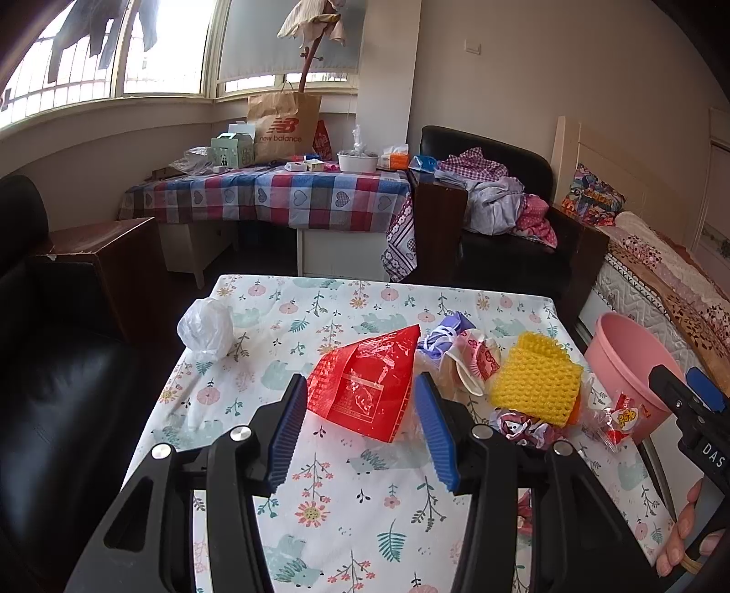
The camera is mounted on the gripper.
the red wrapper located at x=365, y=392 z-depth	198 millimeters.
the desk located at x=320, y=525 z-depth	149 millimeters.
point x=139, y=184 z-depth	943 millimeters.
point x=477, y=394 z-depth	215 millimeters.
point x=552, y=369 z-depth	203 millimeters.
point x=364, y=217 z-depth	974 millimeters.
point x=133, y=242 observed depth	395 millimeters.
